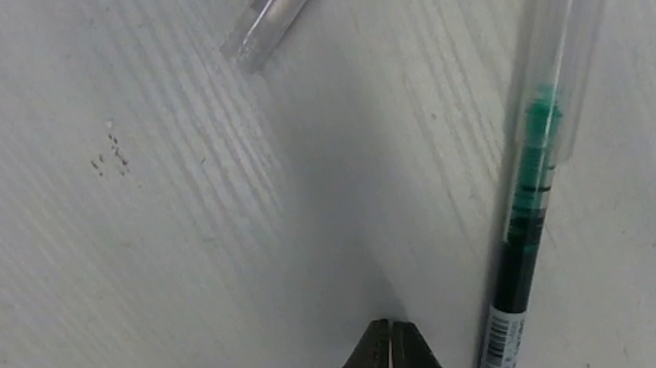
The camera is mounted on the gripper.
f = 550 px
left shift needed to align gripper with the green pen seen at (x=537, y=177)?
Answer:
no
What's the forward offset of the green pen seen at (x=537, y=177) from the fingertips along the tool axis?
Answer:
about 0.021 m
